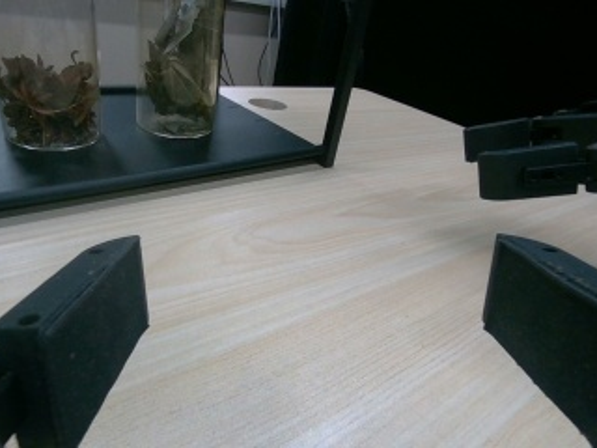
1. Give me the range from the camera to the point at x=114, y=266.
Estimated at 0.084 metres.
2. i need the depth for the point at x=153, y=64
I'd estimate 0.300 metres.
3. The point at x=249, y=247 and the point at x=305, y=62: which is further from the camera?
That's the point at x=305, y=62.
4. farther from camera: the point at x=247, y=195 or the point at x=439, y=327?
I'd go with the point at x=247, y=195.
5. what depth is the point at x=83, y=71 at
It's about 0.263 metres away.
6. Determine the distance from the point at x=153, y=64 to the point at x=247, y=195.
About 0.124 metres apart.
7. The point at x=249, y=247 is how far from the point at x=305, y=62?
It's about 1.391 metres.
